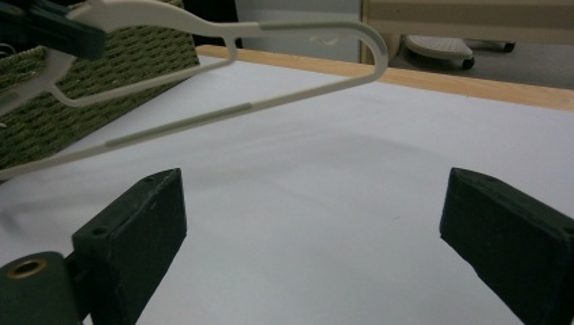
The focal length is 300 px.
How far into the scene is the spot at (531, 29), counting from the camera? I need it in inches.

42.8 in.

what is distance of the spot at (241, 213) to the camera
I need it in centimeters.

26.7 cm.

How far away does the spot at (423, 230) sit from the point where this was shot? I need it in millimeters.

228 mm.

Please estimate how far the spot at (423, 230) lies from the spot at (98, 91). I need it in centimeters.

43.4 cm.

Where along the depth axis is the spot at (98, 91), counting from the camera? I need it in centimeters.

40.4 cm.

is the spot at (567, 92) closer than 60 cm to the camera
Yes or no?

Yes.

